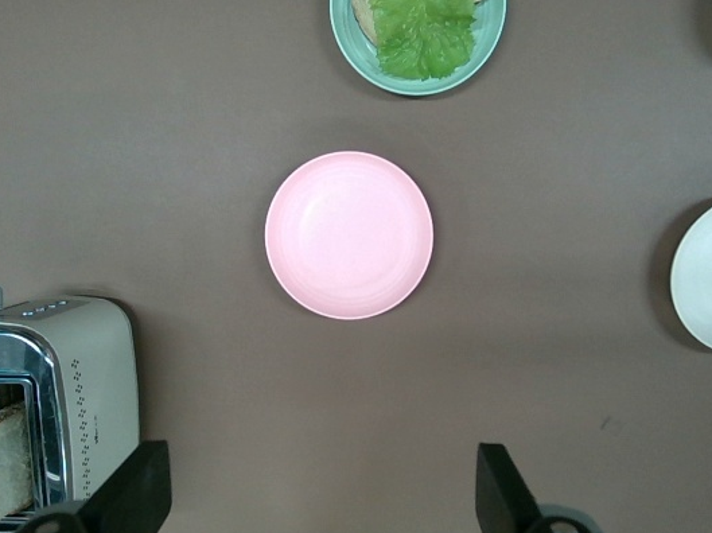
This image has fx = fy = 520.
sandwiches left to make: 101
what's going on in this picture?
a gripper is over a grey-brown surface with a toaster holding bread, some round dishes, and a leaf of lettuce on one of them.
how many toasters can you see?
just one
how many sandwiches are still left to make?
there are 101 sandwiches left to make.
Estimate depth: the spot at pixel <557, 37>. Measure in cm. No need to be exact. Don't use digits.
sixty-one centimetres
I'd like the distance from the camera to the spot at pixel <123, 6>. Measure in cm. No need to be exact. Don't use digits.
sixty-two centimetres
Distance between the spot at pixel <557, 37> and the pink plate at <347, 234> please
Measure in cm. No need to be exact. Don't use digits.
thirty-four centimetres
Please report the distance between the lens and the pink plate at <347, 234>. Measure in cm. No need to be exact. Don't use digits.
sixty-four centimetres
